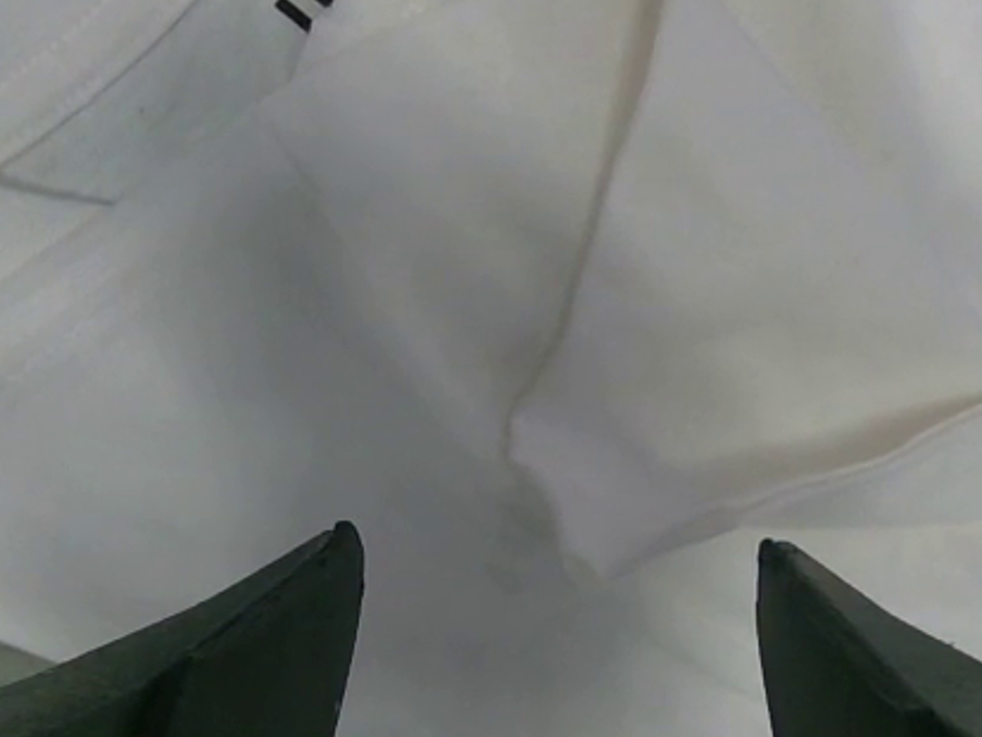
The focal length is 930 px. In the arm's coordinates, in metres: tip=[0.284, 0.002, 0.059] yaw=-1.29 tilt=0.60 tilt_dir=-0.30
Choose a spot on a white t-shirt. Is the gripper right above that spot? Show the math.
White t-shirt: at (678, 215)
Where the gripper would land: (483, 445)
Error right in the picture ≈ 0.040 m
Error up in the picture ≈ 0.046 m
Picture right, in the arm's axes = (cos(yaw), sin(yaw)) = (cos(-1.29), sin(-1.29)) = (0.277, -0.961)
Picture up, in the arm's axes = (-sin(yaw), cos(yaw)) = (0.961, 0.277)
Move = error right × picture right + error up × picture up = 0.040 × (0.277, -0.961) + 0.046 × (0.961, 0.277) = (0.055, -0.026) m
New position = tip + move = (0.284, 0.002) + (0.055, -0.026) = (0.339, -0.024) m
Distance to move = √(0.055² + (-0.026)²) = 0.061 m
Lined up (within 0.02 m)? 0.061 ≥ 0.02, so no
